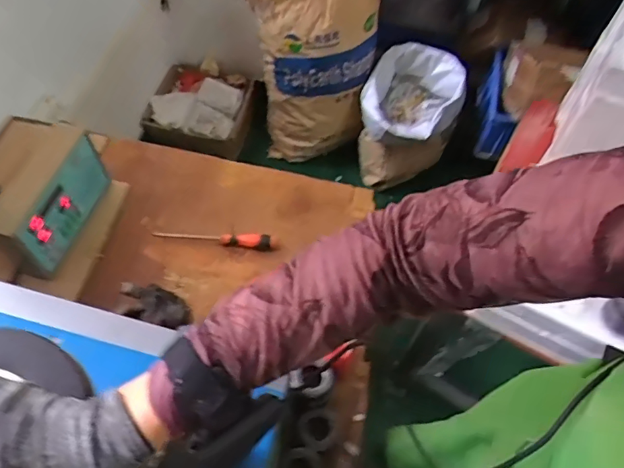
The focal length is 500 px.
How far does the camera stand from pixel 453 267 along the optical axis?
1.000 ft

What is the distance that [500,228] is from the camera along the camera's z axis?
0.280 m

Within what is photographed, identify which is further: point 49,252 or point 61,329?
point 49,252

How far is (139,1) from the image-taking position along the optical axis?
5.056ft

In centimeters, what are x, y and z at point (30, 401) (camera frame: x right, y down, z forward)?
(-17.9, 10.7, 32.0)

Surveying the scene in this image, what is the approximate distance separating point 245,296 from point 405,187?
1494mm

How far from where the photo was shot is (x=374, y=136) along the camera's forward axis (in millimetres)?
1589

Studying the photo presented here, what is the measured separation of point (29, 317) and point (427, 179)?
144.8cm

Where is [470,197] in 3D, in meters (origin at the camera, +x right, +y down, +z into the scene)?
(0.095, -0.022, 0.301)

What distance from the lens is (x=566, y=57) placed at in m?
1.405

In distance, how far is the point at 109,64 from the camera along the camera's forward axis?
154.7cm

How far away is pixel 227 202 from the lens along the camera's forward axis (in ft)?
3.120

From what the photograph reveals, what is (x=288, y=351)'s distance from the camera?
0.334m

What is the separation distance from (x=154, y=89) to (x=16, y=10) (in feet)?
1.580

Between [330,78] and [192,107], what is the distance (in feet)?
1.621

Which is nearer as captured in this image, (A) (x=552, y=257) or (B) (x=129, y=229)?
(A) (x=552, y=257)

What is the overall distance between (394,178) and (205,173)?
0.896 m

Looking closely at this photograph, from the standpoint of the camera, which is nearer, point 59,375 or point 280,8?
point 59,375

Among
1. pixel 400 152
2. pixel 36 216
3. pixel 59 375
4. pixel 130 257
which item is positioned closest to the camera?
pixel 59 375

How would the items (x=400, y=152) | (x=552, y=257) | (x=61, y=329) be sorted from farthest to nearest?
(x=400, y=152), (x=61, y=329), (x=552, y=257)

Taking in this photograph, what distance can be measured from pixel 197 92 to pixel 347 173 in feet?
2.017

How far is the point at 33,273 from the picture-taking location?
86.1 cm

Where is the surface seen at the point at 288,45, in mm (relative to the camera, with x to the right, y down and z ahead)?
(-67, -543, 1444)
